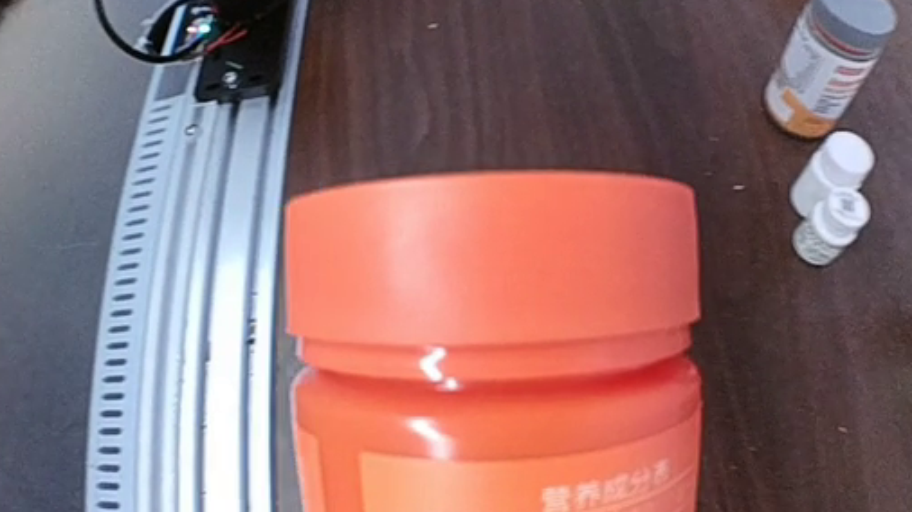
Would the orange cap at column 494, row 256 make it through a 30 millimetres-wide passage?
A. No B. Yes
B
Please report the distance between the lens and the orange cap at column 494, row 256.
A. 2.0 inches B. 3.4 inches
A
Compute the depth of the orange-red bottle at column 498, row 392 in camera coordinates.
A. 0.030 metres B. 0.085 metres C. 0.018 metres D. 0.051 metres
D
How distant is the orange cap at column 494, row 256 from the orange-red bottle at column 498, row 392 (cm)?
1.1 centimetres.
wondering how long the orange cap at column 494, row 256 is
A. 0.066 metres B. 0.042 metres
B
